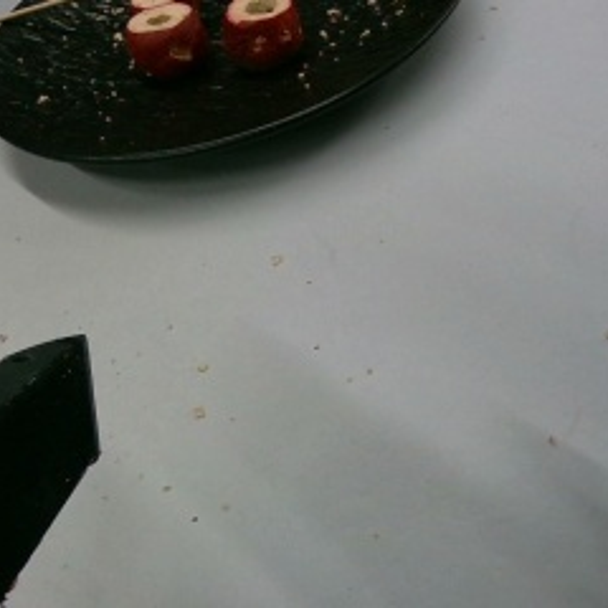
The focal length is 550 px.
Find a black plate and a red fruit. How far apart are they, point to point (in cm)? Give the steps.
Black plate: at (69, 105), depth ≈ 21.6 cm
Red fruit: at (269, 41), depth ≈ 19.9 cm
Difference across the image ≈ 8.2 cm
Depth difference = 21.6 - 19.9 = 1.7 cm
Distance = sqrt(difference across the image^2 + depth difference^2) = sqrt(8.2^2 + 1.7^2) = 8.4 cm
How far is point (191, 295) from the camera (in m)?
0.17
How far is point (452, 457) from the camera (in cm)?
12.2
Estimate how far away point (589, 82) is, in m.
0.18
